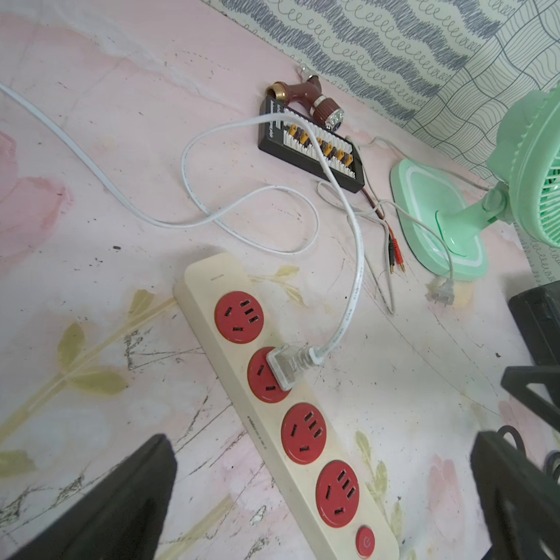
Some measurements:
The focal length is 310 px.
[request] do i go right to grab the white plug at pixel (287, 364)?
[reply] no
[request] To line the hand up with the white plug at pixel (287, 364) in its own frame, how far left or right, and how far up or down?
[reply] left 2.6 cm, down 6.3 cm
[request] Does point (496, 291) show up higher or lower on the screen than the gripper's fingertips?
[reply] higher
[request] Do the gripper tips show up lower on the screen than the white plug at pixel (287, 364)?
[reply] yes
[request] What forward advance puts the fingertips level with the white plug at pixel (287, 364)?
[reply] about 10.5 cm
